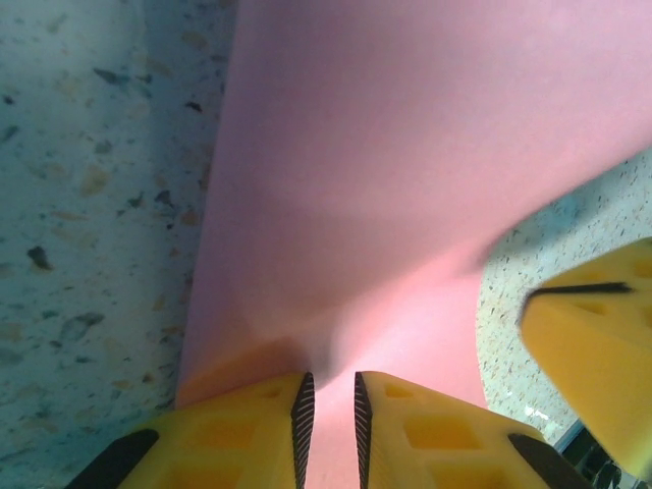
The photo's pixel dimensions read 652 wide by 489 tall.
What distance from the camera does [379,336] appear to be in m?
0.102

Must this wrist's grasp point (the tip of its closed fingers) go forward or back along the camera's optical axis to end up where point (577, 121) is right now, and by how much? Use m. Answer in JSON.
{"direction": "forward", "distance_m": 0.028}

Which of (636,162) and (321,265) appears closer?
(321,265)

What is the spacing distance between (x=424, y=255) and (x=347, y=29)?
0.181 feet

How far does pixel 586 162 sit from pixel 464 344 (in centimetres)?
7.7

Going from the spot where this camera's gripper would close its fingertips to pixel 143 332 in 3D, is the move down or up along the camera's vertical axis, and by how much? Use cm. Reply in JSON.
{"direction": "up", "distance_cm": 2.0}

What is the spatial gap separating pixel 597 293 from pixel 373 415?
6.6 cm

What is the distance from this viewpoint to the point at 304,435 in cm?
8.4

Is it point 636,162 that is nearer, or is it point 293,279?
point 293,279

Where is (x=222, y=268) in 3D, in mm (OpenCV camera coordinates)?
(-18, 4, 69)

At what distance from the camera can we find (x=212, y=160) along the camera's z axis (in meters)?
0.062

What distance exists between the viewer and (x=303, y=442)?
0.275ft

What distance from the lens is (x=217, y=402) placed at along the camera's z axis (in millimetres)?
72

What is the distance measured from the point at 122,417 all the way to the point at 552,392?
222mm

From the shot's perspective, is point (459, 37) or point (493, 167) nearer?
point (459, 37)

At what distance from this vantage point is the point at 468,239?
10.9cm

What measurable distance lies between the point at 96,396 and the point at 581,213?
0.168 m

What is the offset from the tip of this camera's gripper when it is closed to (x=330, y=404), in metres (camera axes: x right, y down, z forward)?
(0.000, 0.007, 0.007)

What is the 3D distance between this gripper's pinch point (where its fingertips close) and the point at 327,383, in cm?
0.4

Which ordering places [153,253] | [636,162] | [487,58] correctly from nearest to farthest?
[153,253]
[487,58]
[636,162]

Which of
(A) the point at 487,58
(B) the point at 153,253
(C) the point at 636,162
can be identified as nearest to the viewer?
(B) the point at 153,253

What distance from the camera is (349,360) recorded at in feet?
0.323

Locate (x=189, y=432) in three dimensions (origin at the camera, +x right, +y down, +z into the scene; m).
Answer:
(-0.022, 0.030, 0.063)

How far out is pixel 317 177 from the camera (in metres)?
0.073

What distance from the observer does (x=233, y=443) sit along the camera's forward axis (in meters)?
0.064

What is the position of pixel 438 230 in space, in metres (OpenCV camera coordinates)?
(0.028, -0.003, 0.099)

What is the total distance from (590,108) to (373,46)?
0.299ft
